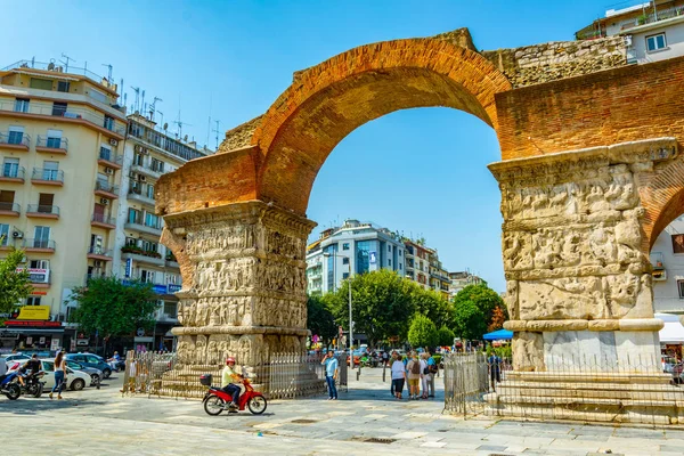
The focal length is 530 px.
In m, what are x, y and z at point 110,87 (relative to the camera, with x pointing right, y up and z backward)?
(-16.41, 9.96, -37.16)

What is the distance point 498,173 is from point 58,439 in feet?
27.7

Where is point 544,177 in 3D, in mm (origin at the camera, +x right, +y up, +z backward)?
(3750, 940, -9734)

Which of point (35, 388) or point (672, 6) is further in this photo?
point (672, 6)

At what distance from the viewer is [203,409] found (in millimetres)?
10641

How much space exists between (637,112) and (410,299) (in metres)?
34.3

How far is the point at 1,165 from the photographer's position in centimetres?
3216

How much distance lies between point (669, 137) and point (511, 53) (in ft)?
11.3

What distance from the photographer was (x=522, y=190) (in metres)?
9.92

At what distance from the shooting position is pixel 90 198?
33656mm

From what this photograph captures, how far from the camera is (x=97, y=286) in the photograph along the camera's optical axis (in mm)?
30297

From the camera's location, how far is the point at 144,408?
10.9 metres

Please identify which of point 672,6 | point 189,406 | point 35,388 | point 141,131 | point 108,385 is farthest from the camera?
point 141,131

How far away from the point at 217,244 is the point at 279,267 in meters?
1.65

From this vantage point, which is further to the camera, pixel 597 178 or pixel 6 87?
pixel 6 87

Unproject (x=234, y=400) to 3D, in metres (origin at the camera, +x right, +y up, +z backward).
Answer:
(-2.04, -3.27, -9.95)

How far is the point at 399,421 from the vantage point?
30.0 feet

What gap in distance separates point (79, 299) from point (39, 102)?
13.0m

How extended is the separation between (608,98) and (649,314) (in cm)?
384

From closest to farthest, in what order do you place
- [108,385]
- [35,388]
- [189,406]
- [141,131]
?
[189,406] → [35,388] → [108,385] → [141,131]

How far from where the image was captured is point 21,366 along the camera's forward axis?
14.7m

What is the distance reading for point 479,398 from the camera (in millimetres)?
11016
